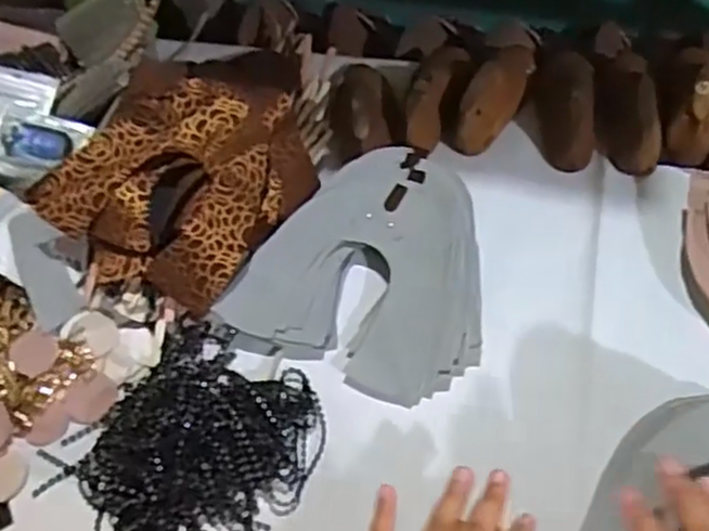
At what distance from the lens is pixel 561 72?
0.68 meters

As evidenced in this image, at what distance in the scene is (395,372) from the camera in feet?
1.74

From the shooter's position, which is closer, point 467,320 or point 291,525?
point 291,525

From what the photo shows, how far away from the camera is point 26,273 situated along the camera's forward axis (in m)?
0.56

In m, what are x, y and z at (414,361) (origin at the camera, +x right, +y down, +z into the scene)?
(0.043, 0.068, 0.530)

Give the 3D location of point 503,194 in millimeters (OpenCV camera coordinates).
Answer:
(123, -59, 619)

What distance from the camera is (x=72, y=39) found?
0.70 m

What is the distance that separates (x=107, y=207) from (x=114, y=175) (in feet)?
0.09

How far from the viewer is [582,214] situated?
2.001 ft

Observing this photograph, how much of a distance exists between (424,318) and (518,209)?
0.14 m

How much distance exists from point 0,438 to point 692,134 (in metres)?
0.57

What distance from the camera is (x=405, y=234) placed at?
585mm

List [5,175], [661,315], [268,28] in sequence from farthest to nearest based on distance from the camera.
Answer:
[268,28] > [5,175] > [661,315]

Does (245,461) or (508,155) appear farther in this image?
(508,155)

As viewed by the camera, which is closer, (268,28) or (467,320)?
(467,320)

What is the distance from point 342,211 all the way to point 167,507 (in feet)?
0.83

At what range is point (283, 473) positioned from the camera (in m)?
0.49

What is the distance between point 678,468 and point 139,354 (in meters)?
0.37

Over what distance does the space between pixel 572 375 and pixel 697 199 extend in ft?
0.56

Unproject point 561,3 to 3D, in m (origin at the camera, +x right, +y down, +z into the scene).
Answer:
(0.264, -0.335, 0.958)

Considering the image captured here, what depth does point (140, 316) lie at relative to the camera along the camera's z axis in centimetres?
56.8

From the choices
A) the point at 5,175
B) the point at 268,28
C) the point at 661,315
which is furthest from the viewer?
the point at 268,28

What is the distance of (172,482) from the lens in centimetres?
47.6
